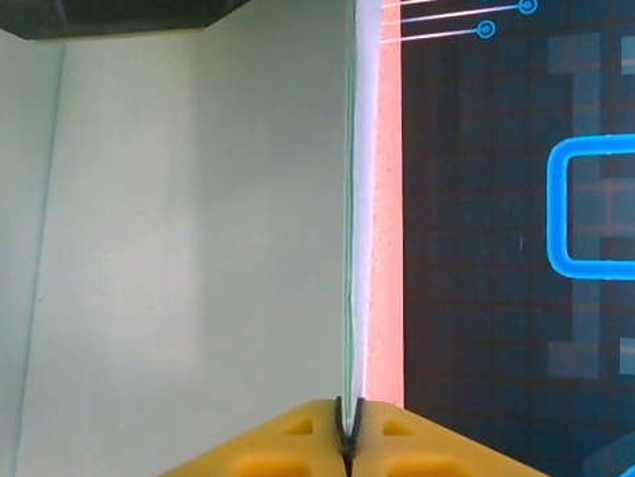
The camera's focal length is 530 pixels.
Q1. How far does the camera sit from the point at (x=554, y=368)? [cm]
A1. About 50.1 centimetres

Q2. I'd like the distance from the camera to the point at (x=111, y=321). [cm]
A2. About 17.9 centimetres

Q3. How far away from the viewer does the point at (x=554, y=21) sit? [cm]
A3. About 48.7 centimetres

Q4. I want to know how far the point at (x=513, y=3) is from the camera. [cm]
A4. About 49.9 centimetres

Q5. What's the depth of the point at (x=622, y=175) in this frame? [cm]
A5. About 47.1 centimetres

